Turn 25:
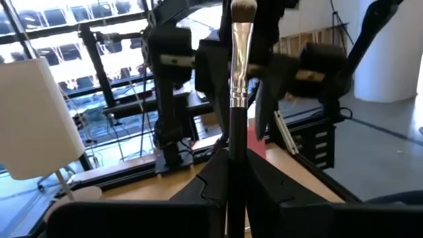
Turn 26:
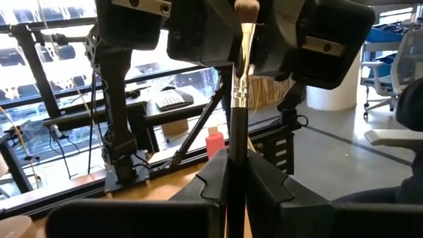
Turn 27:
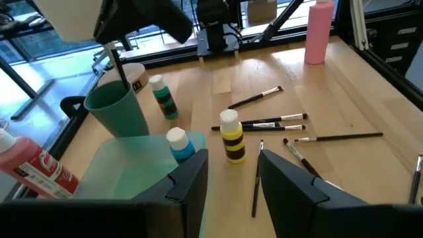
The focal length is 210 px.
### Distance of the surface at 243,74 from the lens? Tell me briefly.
Estimated at 1.8 ft.

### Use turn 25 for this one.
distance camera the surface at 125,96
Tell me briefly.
Roughly 3.8 ft.

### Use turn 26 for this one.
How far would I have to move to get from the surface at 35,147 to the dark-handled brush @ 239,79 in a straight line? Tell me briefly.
Close to 11.1 ft.

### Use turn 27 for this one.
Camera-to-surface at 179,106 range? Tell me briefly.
Looks like 1.7 ft.

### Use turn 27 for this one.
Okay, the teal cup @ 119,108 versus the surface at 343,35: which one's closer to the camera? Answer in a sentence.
The teal cup @ 119,108 is the nearer one.

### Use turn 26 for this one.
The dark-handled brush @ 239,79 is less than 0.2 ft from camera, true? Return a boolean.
false

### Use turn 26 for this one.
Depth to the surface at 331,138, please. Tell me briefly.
Looks like 8.0 ft.

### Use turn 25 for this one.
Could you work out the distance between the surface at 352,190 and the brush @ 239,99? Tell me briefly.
About 6.1 ft.

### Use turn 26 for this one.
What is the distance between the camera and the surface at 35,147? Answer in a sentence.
Its depth is about 8.6 ft.

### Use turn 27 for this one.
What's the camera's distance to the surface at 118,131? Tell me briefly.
1.3 ft.

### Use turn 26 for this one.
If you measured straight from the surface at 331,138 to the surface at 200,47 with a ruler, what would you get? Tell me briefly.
About 8.8 ft, straight-line.

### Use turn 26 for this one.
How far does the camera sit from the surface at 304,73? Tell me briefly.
Maybe 0.6 ft.

